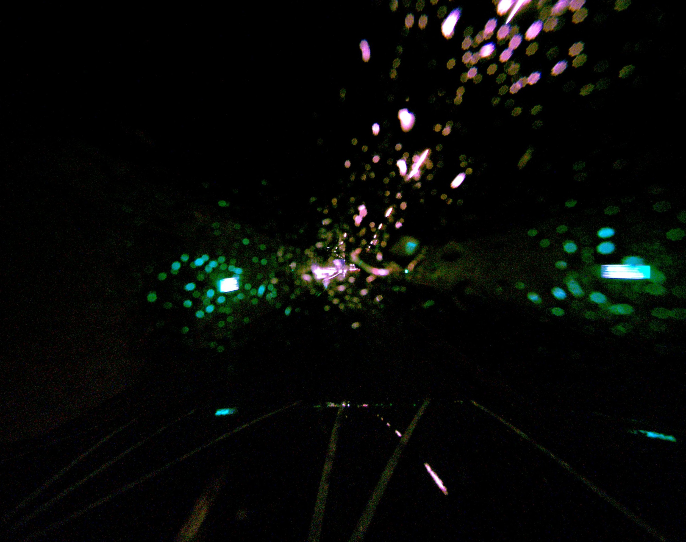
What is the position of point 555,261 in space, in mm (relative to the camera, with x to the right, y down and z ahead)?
(6638, -289, 7830)

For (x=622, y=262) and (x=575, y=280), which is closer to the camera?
(x=622, y=262)

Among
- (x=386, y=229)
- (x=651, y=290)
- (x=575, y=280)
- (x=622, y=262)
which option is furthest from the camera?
(x=386, y=229)

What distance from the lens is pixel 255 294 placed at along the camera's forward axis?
814 cm

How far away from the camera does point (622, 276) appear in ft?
19.3

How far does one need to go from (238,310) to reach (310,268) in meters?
13.7

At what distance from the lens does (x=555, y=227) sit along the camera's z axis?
784cm

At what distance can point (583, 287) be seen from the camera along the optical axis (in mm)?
6849

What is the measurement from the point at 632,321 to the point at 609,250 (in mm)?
1734

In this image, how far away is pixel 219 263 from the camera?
5785mm

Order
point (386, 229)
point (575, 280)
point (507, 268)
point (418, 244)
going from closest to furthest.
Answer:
1. point (575, 280)
2. point (507, 268)
3. point (386, 229)
4. point (418, 244)

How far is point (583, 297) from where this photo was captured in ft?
22.5

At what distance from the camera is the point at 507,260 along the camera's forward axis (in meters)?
10.4

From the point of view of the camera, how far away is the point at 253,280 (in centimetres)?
803

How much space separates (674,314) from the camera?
4.89m

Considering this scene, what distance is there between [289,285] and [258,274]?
4780mm

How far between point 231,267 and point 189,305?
1951 millimetres

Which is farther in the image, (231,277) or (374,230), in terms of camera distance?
(374,230)

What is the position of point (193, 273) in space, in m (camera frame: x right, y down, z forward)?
(-2.91, 0.05, 4.85)

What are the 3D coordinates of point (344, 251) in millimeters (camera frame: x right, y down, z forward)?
(175, -3738, 48488)

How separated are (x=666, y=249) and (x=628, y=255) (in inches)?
27.8

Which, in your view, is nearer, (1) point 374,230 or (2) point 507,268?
(2) point 507,268

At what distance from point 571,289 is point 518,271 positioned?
2.37 m
